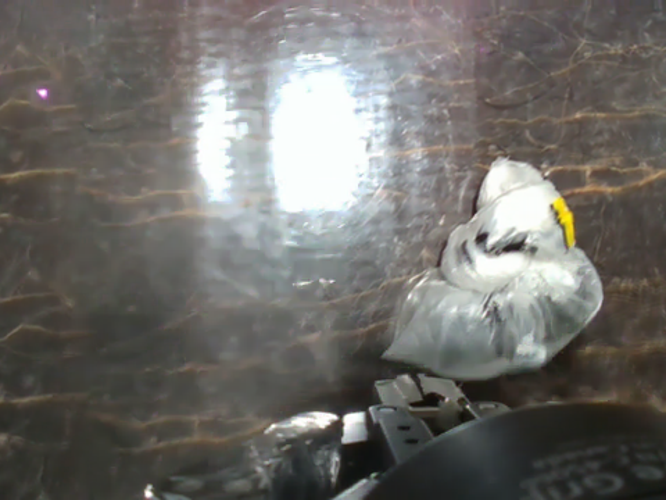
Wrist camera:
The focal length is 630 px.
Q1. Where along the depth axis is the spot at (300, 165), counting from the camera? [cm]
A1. 41

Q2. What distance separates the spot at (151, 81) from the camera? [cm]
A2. 41

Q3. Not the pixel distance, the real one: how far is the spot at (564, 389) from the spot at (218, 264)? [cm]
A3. 24

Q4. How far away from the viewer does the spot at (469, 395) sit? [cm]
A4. 41

